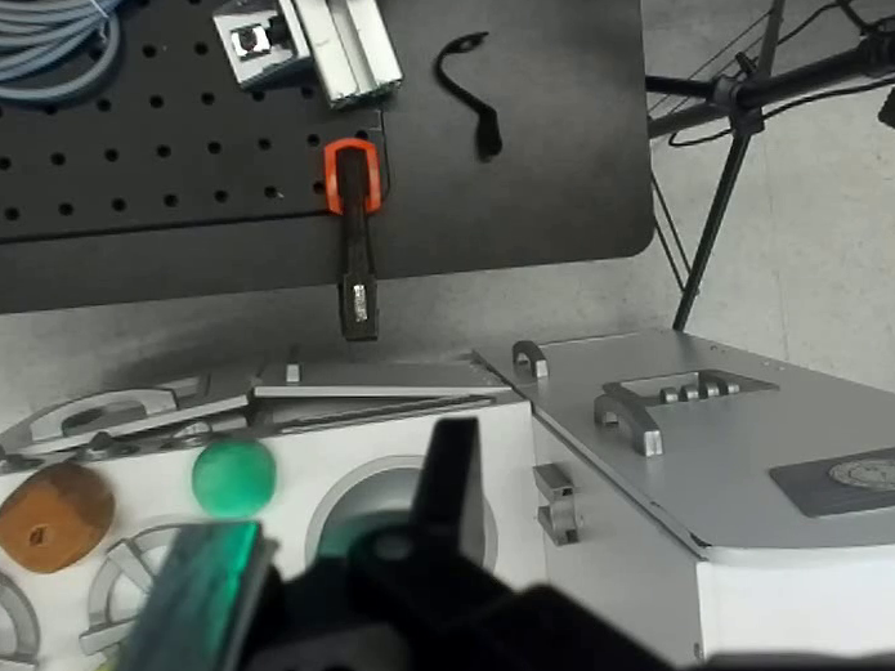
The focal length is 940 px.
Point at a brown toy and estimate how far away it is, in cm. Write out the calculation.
Location: (49, 526)
Edge pixels: (23, 482), (88, 552)
Span in pixels = √((88 − 23)² + (552 − 482)²) = 96 px
True span ≈ 6.9 cm
Distance = focal length × true span / span in pixels = 940 × 6.9 / 96 = 67.6 cm
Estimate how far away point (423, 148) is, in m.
0.524
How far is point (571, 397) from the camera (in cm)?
81.7
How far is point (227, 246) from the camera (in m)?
0.512
